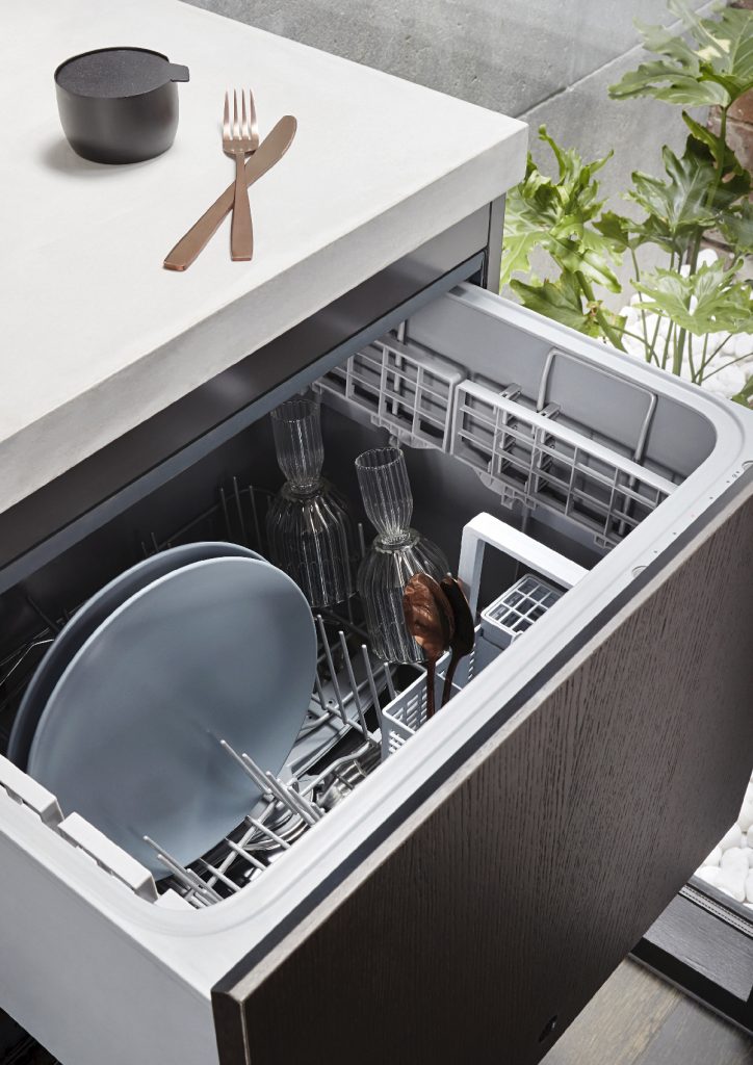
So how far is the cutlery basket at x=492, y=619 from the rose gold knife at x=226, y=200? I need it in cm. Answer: about 41.5 cm
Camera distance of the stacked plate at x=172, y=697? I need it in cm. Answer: about 155.9 cm
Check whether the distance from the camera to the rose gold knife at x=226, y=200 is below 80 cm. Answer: no
